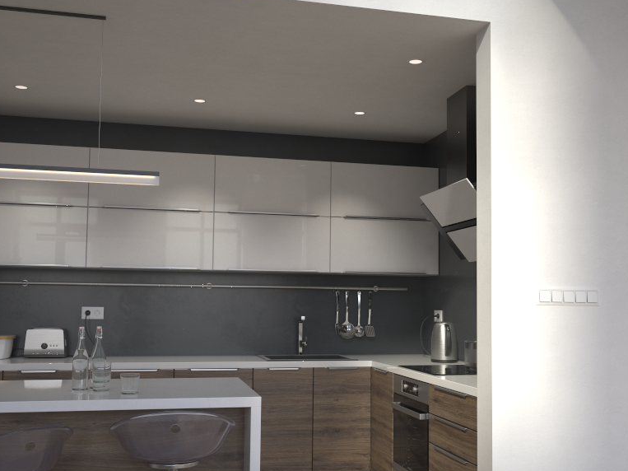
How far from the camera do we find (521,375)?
317 centimetres

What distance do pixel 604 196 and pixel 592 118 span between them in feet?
1.21

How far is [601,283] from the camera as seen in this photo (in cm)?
330

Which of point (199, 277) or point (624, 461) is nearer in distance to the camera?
point (624, 461)

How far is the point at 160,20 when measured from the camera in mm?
3367

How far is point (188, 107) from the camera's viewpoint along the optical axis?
190 inches

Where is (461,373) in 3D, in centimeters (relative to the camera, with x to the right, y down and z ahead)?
(81, 75, 395)

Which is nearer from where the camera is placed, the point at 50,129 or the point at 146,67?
the point at 146,67

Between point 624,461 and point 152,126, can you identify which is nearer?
point 624,461

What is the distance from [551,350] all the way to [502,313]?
0.29 meters

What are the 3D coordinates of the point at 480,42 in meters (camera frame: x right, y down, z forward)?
(0.77, -0.90, 3.39)

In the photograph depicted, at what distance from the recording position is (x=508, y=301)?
319 centimetres

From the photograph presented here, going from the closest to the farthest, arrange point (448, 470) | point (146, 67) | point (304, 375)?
point (448, 470)
point (146, 67)
point (304, 375)

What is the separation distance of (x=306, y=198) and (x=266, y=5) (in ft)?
7.05

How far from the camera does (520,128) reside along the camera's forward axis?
3281 mm

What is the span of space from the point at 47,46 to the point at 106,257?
1569 mm

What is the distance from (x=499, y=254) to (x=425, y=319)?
2435mm

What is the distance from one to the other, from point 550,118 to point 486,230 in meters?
0.60

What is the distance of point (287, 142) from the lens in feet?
18.1

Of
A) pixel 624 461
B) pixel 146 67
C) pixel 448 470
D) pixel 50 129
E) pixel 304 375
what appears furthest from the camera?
pixel 50 129

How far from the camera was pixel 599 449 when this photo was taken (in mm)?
3225

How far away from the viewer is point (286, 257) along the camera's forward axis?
16.8 ft

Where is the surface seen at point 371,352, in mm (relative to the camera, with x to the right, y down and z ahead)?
(438, 885, 5514)
